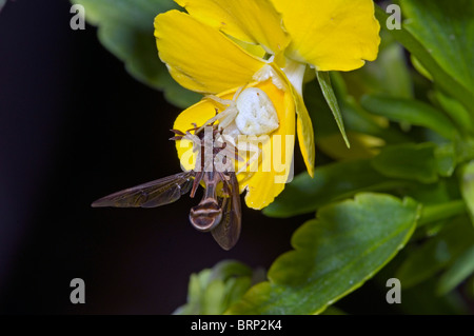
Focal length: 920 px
Of the two, the point at (198, 253) and the white crab spider at (245, 119), the one nearest the camera is the white crab spider at (245, 119).
The green leaf at (334, 255) is at a depth of 10.6 centimetres.
In camera coordinates, the point at (305, 285) has a depth of 10.5 centimetres.
The camera sees the fly at (183, 182) at a depth of 9.2 centimetres.
From the viewpoint of this photo, the point at (471, 44) is 10.3 centimetres away.
The distance from the white crab spider at (245, 119) to the point at (305, 285) is 2.6 centimetres.
A straight line from the green leaf at (334, 255) to the point at (164, 163) would be 3.4 centimetres long.
